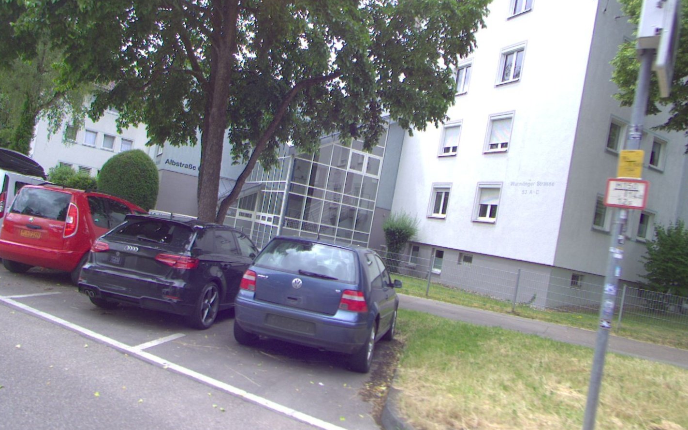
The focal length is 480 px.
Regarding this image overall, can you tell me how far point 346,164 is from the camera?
88.9 feet

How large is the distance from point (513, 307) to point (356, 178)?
12.5 metres

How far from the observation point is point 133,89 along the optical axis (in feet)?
42.4

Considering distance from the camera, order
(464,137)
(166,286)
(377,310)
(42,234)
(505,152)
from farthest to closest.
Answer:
(464,137), (505,152), (42,234), (166,286), (377,310)

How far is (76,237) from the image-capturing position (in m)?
7.65

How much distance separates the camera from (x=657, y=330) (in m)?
13.6

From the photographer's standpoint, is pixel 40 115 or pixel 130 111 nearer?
pixel 130 111

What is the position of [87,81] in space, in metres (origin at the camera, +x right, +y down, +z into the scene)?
(-6.83, -3.44, 12.38)

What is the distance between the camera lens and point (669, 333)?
13.1 meters

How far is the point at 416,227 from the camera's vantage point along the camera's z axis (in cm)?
2211

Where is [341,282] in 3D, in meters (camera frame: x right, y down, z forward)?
(-0.04, 0.72, 5.27)

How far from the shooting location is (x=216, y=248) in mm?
6646

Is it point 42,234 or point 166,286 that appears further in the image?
point 42,234

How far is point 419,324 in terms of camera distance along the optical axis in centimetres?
906

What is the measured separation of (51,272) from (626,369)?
33.2 ft

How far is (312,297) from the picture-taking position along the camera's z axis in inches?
204

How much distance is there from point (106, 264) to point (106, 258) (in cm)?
9

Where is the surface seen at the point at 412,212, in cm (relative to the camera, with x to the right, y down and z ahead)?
(318, -11, 2267)

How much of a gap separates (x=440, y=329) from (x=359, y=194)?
1480 cm

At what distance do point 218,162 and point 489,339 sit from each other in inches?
289

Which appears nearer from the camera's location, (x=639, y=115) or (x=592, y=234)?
(x=639, y=115)

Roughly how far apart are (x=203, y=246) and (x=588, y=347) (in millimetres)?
7589

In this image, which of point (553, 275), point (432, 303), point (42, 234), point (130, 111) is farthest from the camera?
point (553, 275)
